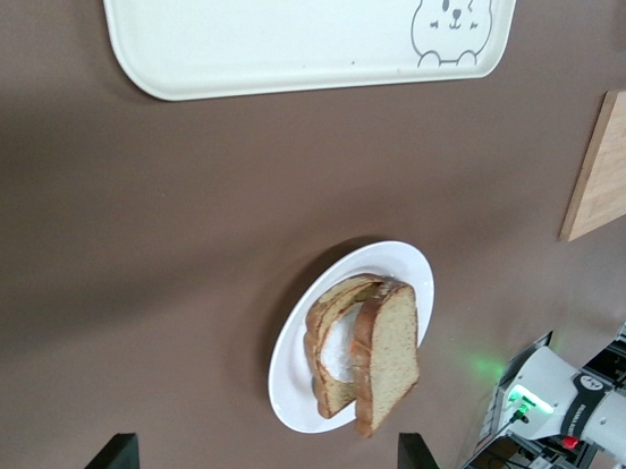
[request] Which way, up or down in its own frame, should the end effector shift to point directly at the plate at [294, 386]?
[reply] Move the gripper down.
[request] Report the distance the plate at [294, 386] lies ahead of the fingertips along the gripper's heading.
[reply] It's 27.5 cm.
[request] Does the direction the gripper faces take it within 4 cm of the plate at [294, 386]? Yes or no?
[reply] no
